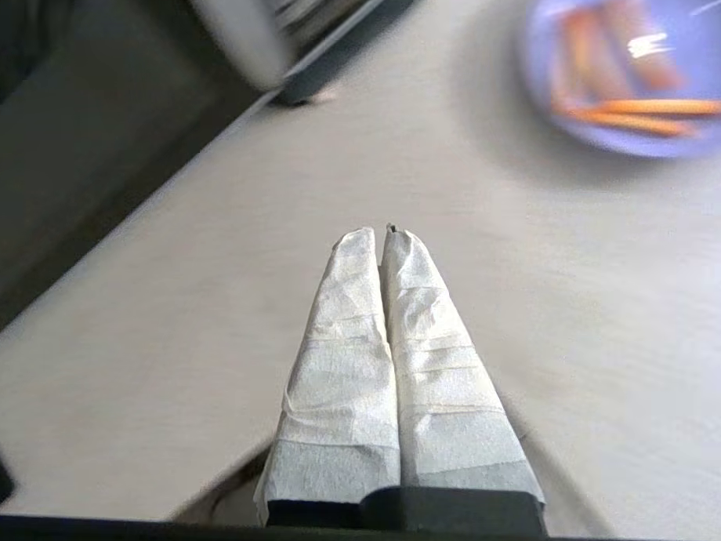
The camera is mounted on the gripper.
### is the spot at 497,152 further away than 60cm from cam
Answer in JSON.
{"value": false}

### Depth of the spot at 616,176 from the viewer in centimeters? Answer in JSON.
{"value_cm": 41.8}

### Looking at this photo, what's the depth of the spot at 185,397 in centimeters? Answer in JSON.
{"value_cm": 42.7}

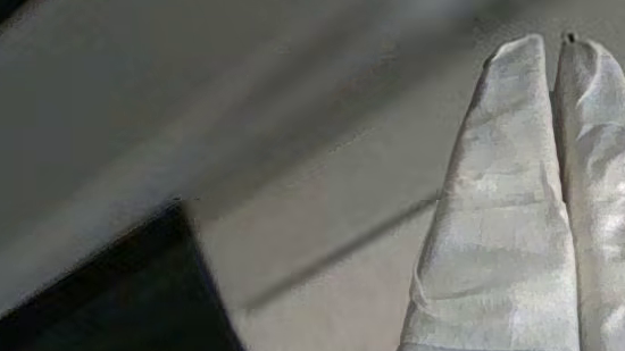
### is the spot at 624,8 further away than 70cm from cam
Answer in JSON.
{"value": false}

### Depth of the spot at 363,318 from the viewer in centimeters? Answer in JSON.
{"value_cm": 41.2}

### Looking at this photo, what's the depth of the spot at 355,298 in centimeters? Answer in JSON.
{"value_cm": 41.2}

